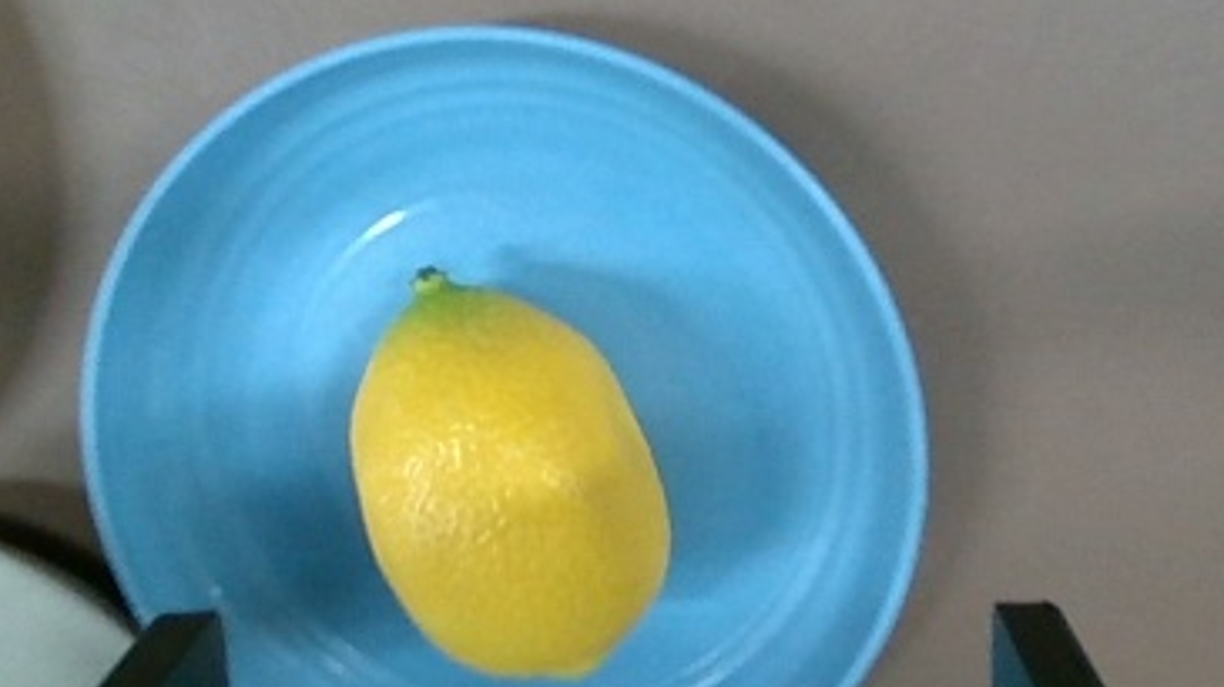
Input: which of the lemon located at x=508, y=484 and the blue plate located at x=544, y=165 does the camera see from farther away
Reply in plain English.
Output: Between the lemon located at x=508, y=484 and the blue plate located at x=544, y=165, the one lying at greater depth is the blue plate.
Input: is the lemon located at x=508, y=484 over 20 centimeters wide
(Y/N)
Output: N
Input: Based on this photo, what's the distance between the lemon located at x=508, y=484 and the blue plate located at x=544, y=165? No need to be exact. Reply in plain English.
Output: In the real scene, the lemon located at x=508, y=484 and the blue plate located at x=544, y=165 are separated by 8 centimeters, point to point.
